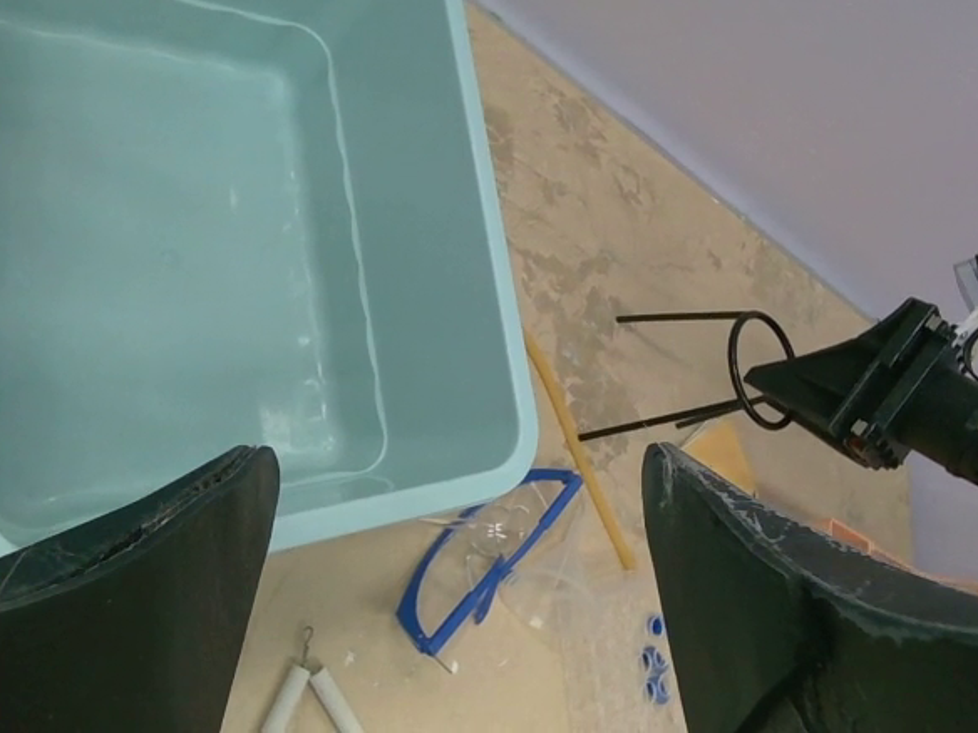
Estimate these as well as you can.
### Nudging the teal plastic tub located at (215, 280) so it sits further from the image's vertical centre line means moving it which way, right or left?
Left

### Moving the teal plastic tub located at (215, 280) which way, right or left, would make it more off-centre in the picture?
Left

